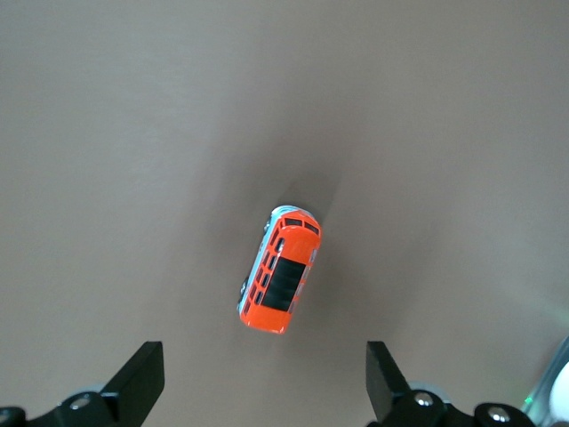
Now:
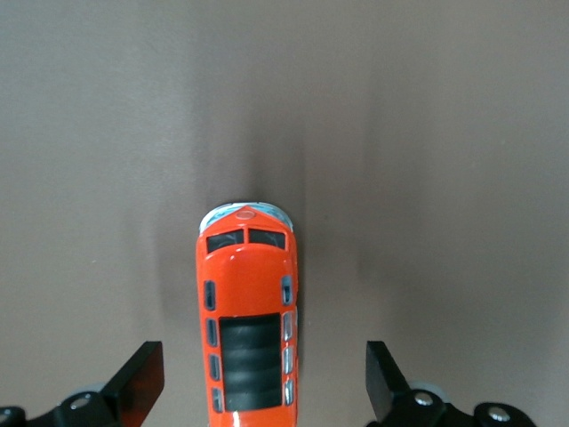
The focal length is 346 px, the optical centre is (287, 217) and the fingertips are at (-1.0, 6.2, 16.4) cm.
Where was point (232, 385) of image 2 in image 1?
[269, 292]
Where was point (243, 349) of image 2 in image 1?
[282, 275]
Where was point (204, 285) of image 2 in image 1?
[278, 239]
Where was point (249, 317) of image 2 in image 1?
[292, 261]
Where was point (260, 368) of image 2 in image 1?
[285, 288]
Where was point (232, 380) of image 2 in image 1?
[270, 289]
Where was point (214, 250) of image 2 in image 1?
[288, 225]
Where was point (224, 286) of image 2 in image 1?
[288, 243]
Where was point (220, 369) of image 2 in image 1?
[268, 282]
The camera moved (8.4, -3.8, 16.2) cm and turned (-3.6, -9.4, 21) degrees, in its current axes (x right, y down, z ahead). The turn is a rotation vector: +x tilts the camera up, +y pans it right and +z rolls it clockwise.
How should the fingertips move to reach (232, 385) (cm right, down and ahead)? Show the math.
Match in image 1: (269, 292)
Lens distortion: small
Corrected for the turn = (269, 292) rotated by (3.6, 9.4, -21) degrees = (349, 262)
Shift in y = 262 - 385 = -123 px
Pixels from centre = 262 - 217 = 45 px
Depth = (focal length · move down - pixels from centre · move ahead) / shift = (346 · (-3.8) - 45 · 16.2) / (-123) = (-1314.8 - 729) / (-123) = -2043.8 / (-123) = 16.6 cm
Right of the camera = (x - centre x) · depth / focal length = (232 - 287) · 16.6 / 346 = -2.6 cm
Down from the camera = (y - centre y) · depth / focal length = (385 - 217) · 16.6 / 346 = 8.1 cm
Offset = (right, down, depth) - fingertips = (-2.6, 8.1, 16.6) - (-1.0, 6.2, 16.4) = (-1.6, 1.9, 0.2) cm
Would the fingertips close on that exact spot? no
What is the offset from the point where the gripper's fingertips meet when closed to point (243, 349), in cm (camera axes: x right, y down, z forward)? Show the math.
Match in image 1: (282, 275)
Lens distortion: small
Corrected for the turn = (282, 275) rotated by (3.6, 9.4, -21) degrees = (355, 242)
Shift in x = 355 - 243 = 112 px
Pixels from centre = 355 - 287 = 68 px
Depth = (focal length · move right - pixels from centre · move ahead) / shift = (346 · 8.4 - 68 · 16.2) / 112 = (2906.4 - 1101.6) / 112 = 1804.8 / 112 = 16.1 cm
Right of the camera = (x - centre x) · depth / focal length = (243 - 287) · 16.1 / 346 = -2.0 cm
Down from the camera = (y - centre y) · depth / focal length = (349 - 217) · 16.1 / 346 = 6.1 cm
Offset = (right, down, depth) - fingertips = (-2.0, 6.1, 16.1) - (-1.0, 6.2, 16.4) = (-1.0, -0.1, -0.3) cm
Would the fingertips close on that exact spot? yes
